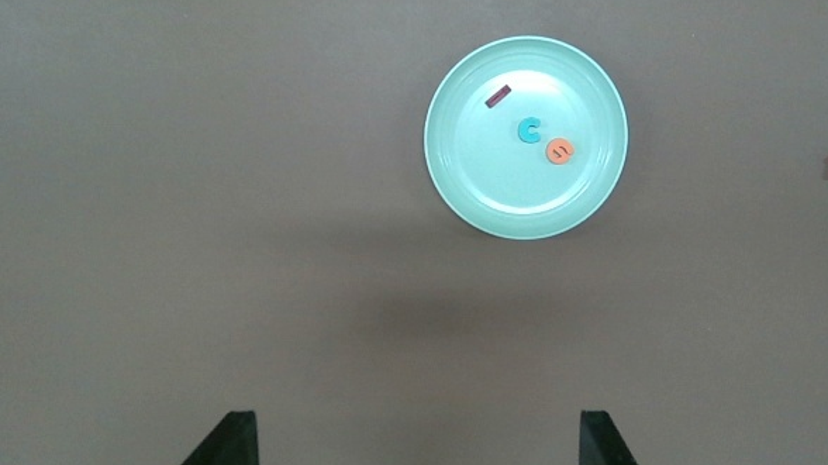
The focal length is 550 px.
Along the gripper's pointing direction, would the green plate at (480,175) lie beyond a 0.2m advance?
A. No
B. Yes
B
Does the green plate at (480,175) lie on the left-hand or right-hand side of the gripper?
A. right
B. left
A
Which way, up or down in its own camera frame, should the end effector shift to point directly at the green plate at (480,175)?
A. up
B. down
A
